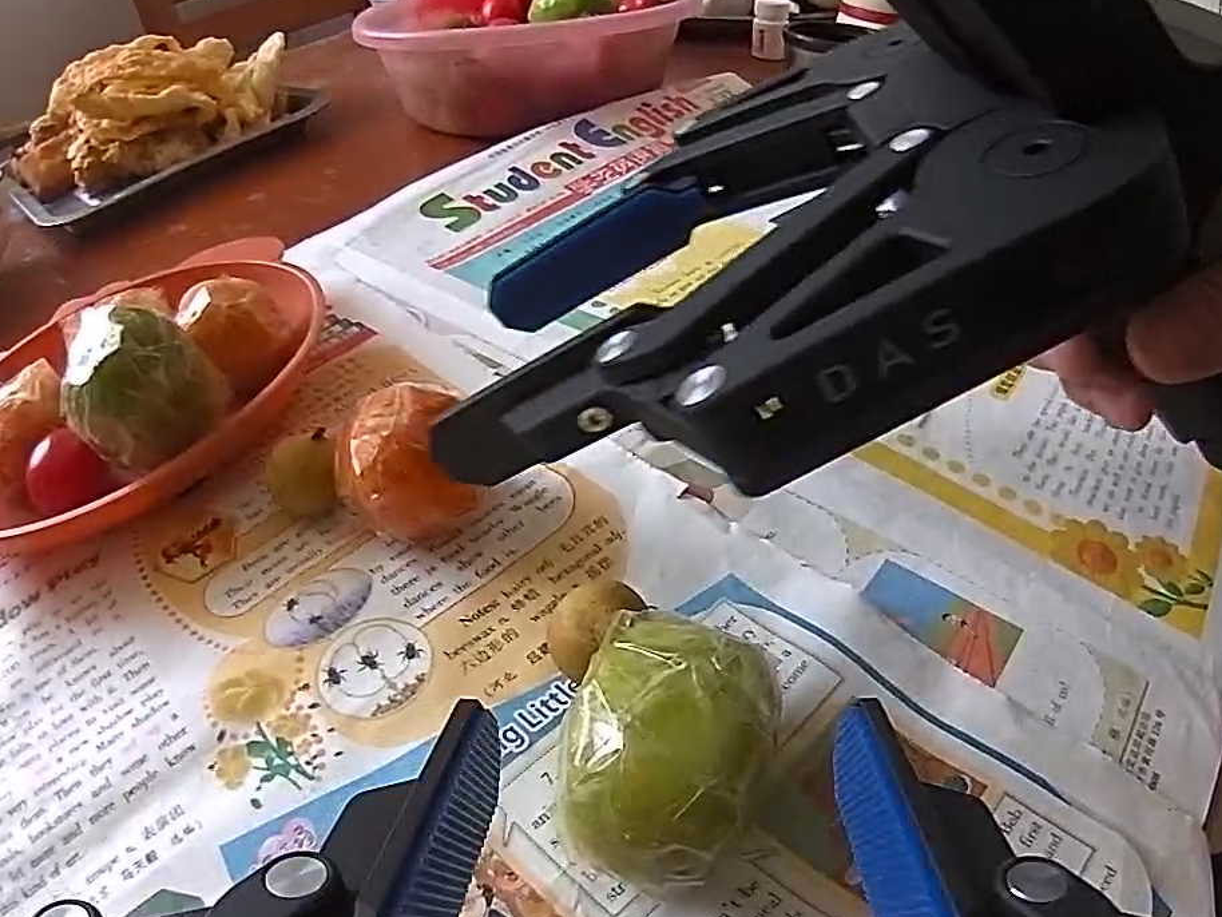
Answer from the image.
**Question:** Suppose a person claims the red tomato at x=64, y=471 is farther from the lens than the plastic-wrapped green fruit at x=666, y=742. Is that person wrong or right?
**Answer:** right

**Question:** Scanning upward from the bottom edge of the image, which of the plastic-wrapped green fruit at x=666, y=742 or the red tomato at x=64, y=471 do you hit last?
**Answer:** the red tomato

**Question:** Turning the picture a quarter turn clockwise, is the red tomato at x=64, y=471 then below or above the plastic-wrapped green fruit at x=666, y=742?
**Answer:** above

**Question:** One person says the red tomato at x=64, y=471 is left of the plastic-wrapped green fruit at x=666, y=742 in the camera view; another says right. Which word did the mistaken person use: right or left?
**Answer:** right

